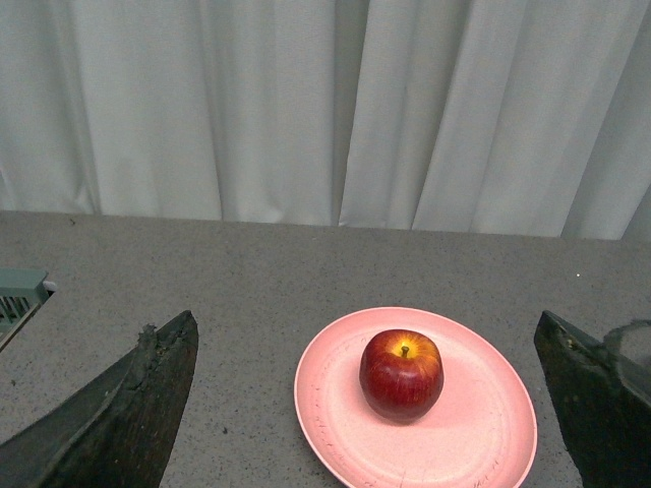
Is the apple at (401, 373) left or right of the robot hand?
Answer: right
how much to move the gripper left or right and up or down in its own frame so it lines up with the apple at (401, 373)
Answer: right 5.6 centimetres, down 19.9 centimetres
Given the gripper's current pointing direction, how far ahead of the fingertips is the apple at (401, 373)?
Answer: 16.9 centimetres
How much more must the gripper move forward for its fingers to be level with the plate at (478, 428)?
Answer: 16.7 centimetres
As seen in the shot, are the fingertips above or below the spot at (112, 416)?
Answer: above
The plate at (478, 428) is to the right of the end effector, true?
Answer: yes
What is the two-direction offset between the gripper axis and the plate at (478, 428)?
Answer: right 13.6 centimetres, down 27.1 centimetres
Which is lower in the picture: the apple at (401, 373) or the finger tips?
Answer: the apple at (401, 373)
